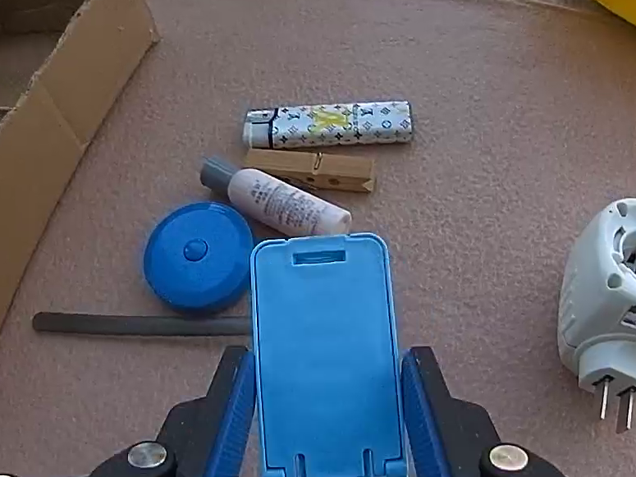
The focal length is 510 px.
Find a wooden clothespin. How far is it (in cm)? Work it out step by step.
Location: (313, 171)
Endpoints: (244, 167), (375, 174)
Span in the image = sqrt((375 - 244)**2 + (174 - 167)**2) = 131 px
True span ~ 5.8 cm
Depth = focal length * true span / span in the image = 510 * 5.8 / 131 = 22.6 cm
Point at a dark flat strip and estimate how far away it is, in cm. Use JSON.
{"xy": [140, 323], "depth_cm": 20.1}
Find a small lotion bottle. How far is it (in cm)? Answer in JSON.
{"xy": [280, 202], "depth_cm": 20.5}
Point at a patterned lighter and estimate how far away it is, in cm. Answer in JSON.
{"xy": [329, 126], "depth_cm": 23.4}
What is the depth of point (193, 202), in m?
0.232
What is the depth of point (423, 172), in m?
0.229
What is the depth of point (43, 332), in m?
0.206
